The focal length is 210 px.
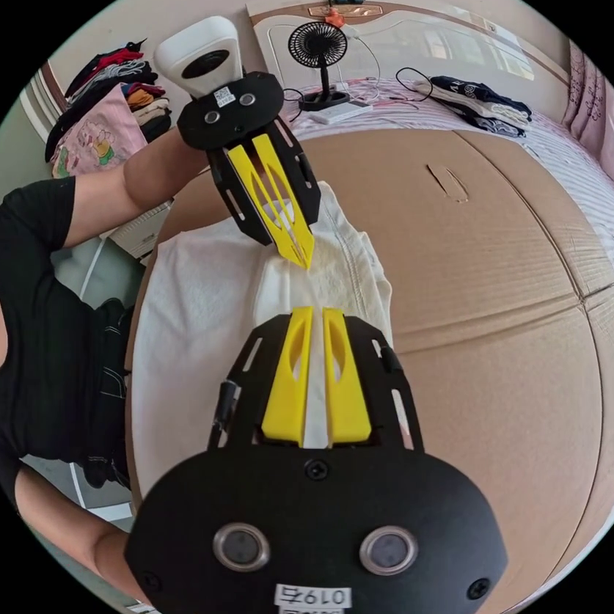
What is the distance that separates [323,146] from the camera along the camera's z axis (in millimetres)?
508

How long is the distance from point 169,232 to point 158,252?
100 mm

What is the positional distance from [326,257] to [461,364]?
0.247 m

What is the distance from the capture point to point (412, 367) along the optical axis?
23.7 cm

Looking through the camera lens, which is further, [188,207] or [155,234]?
[155,234]

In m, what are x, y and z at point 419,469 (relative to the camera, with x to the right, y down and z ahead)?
(0.031, 0.045, 0.041)

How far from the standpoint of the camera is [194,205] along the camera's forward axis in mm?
516

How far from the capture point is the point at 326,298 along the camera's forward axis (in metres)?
0.290

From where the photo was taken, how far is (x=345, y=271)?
11.48 inches

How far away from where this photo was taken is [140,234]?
1248 mm

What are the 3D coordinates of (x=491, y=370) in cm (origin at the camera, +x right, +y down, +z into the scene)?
(25.1, 8.6, 20.5)

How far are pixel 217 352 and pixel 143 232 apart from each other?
159.2cm

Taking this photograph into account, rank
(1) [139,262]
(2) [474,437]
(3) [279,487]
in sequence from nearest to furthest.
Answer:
(3) [279,487] < (2) [474,437] < (1) [139,262]

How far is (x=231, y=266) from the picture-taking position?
35.5 cm

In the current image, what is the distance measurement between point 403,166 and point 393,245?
26.6cm

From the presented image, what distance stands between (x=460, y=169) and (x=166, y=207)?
4.994 feet

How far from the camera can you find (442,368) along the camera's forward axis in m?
0.226

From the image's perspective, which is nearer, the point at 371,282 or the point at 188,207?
the point at 371,282

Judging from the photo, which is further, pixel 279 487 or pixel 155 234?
pixel 155 234

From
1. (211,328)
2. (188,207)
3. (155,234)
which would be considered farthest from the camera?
(155,234)

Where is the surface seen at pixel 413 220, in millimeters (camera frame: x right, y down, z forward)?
(192, -160, 330)

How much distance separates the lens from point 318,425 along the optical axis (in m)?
0.227

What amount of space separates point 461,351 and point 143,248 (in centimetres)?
202.3
